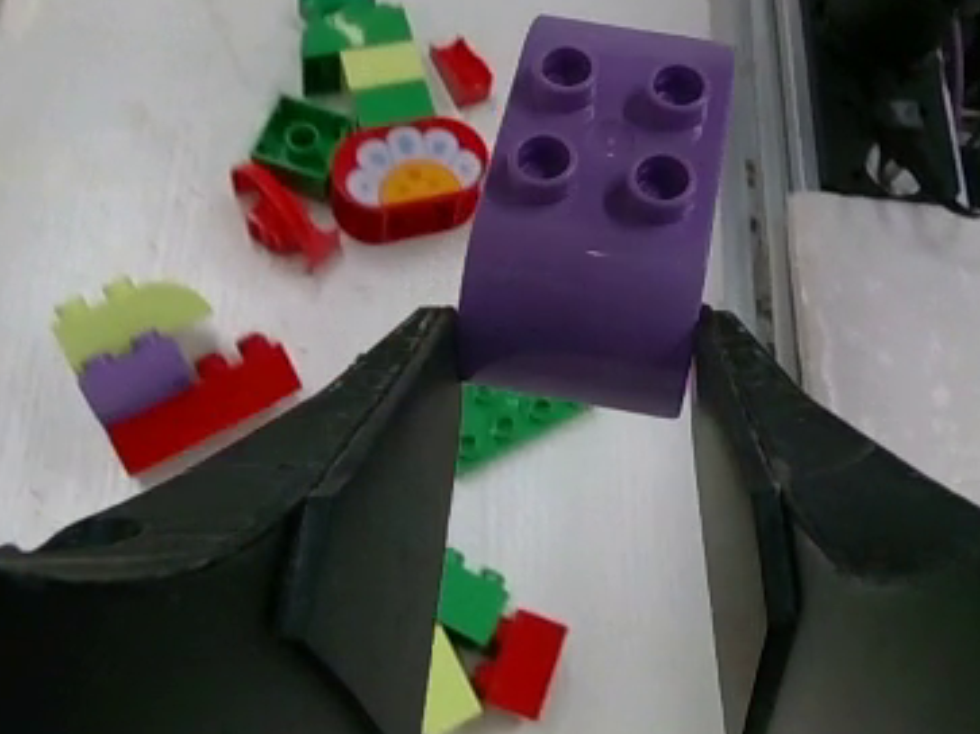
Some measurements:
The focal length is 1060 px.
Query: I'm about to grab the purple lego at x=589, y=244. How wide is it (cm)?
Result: 3.2
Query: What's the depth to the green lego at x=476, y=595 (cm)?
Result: 35.9
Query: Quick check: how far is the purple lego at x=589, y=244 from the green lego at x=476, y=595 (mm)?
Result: 248
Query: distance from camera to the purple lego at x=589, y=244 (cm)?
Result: 14.9
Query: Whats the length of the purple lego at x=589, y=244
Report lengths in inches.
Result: 2.2
